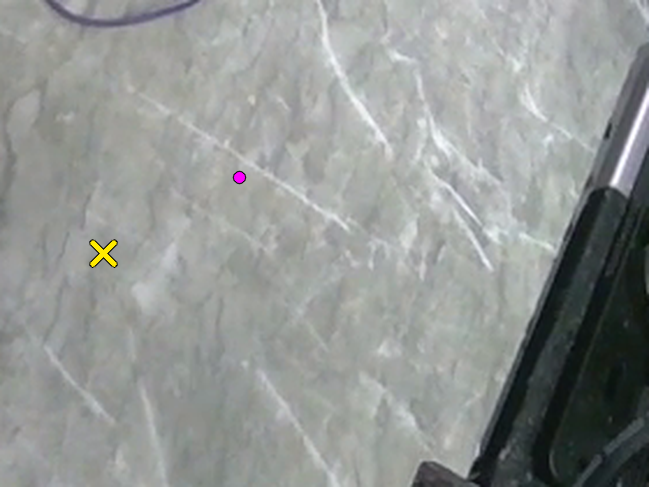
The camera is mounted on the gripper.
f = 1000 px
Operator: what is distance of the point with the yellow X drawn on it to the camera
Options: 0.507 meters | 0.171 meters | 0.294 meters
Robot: 0.294 meters
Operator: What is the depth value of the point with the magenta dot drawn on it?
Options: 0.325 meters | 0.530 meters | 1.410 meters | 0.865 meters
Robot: 0.325 meters
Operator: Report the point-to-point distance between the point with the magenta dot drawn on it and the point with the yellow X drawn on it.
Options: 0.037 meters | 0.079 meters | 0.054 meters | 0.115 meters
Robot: 0.054 meters
